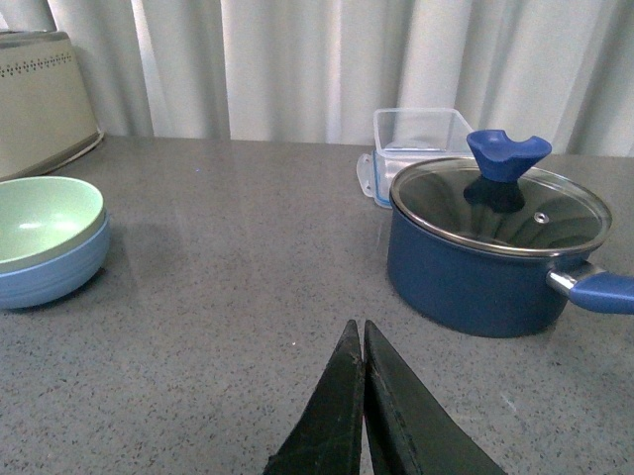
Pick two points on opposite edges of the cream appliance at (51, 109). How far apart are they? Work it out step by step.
Real size ≈ 21.2 cm
Edges: (51, 32), (51, 169)
Apparent size = 169 − 32 = 137 px
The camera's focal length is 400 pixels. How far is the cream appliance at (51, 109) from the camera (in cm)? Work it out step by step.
Distance from the camera = focal length × real size / apparent size = 400 × 21.2 / 137 = 61.9 cm
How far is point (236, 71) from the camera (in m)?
0.67
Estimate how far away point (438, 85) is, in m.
0.63
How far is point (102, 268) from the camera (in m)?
0.39
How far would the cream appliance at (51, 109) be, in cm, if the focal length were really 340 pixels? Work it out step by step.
Distance from the camera = focal length × real size / apparent size = 340 × 21.2 / 137 = 52.6 cm
